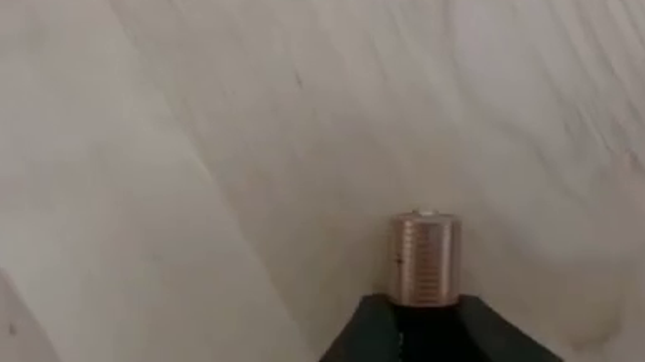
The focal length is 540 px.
Input: Give a pixel on a copper-topped battery, and its distance along the optical axis in cm.
Output: column 424, row 261, 9.4 cm
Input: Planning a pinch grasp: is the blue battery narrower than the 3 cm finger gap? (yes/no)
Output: I can't see the blue battery here.
